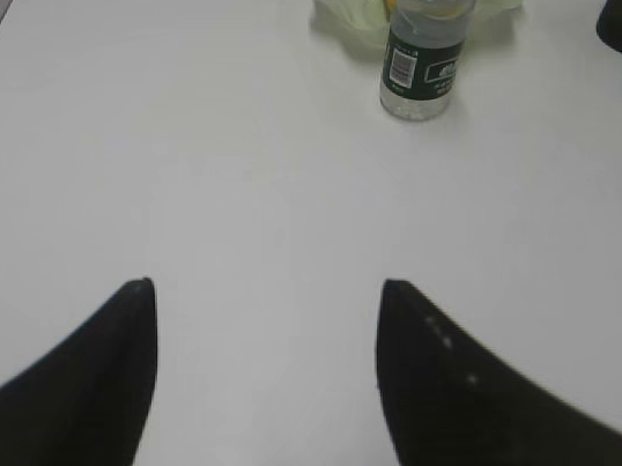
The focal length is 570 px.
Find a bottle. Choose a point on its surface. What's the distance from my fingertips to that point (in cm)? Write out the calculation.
Where the fingertips would meet: at (264, 336), depth ≈ 12.0 cm
Bottle: at (435, 0), depth ≈ 40.3 cm
Forward = object depth − fingertip depth = 40.3 − 12.0 = 28.3 cm
Right of the fingertips ≈ 12.6 cm
Down from the fingertips ≈ -15.4 cm
Straight-line distance = √(forward² + right² + down²) = √(28.3² + 12.6² + (-15.4)²) = 34.6 cm
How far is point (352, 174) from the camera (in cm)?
44.6
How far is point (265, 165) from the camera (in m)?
0.456
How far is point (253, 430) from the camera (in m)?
0.323
